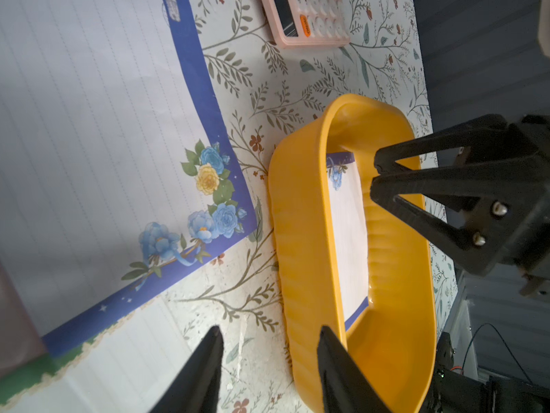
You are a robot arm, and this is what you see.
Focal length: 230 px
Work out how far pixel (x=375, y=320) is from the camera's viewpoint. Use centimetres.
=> 26.0 centimetres
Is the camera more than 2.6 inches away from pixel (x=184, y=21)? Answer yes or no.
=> yes
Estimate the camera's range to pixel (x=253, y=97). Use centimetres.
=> 18.1 centimetres
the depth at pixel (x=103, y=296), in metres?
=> 0.111 metres
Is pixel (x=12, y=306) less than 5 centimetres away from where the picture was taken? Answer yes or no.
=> no
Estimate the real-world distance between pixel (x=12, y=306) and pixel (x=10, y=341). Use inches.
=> 0.5 inches
